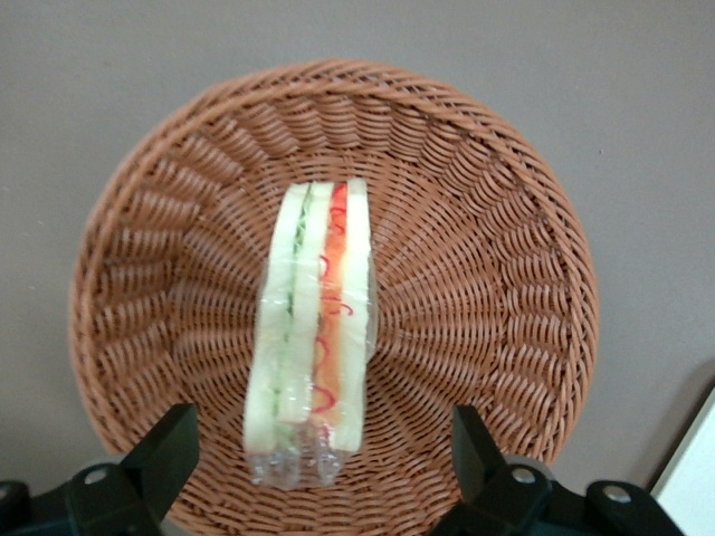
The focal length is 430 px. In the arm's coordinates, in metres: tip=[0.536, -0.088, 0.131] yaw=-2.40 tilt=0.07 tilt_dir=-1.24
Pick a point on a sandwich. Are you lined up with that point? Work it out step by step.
Sandwich: pixel (314, 336)
Going straight down, the gripper lands at: (329, 401)
Offset right in the image ~ -0.007 m
Offset up in the image ~ 0.024 m
Image right, in the arm's axes = (cos(yaw), sin(yaw)) = (cos(-2.40), sin(-2.40)) = (-0.737, -0.675)
Image up, in the arm's axes = (-sin(yaw), cos(yaw)) = (0.675, -0.737)
Move = offset right * image right + offset up * image up = -0.007 * (-0.737, -0.675) + 0.024 * (0.675, -0.737) = (0.021, -0.013) m
Target = tip + move = (0.536, -0.088) + (0.021, -0.013) = (0.557, -0.101) m
Length of the move = sqrt(0.021**2 + (-0.013)**2) = 0.025 m
Lined up (within 0.02 m)? 0.025 >= 0.02, so no
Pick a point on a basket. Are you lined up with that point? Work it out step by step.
Basket: pixel (492, 280)
Going straight down, the gripper lands at: (329, 401)
Offset right in the image ~ 0.102 m
Offset up in the image ~ 0.034 m
Image right, in the arm's axes = (cos(yaw), sin(yaw)) = (cos(-2.40), sin(-2.40)) = (-0.737, -0.675)
Image up, in the arm's axes = (-sin(yaw), cos(yaw)) = (0.675, -0.737)
Move = offset right * image right + offset up * image up = 0.102 * (-0.737, -0.675) + 0.034 * (0.675, -0.737) = (-0.052, -0.094) m
Target = tip + move = (0.536, -0.088) + (-0.052, -0.094) = (0.484, -0.182) m
Length of the move = sqrt((-0.052)**2 + (-0.094)**2) = 0.107 m
Lined up (within 0.02 m)? 0.107 >= 0.02, so no
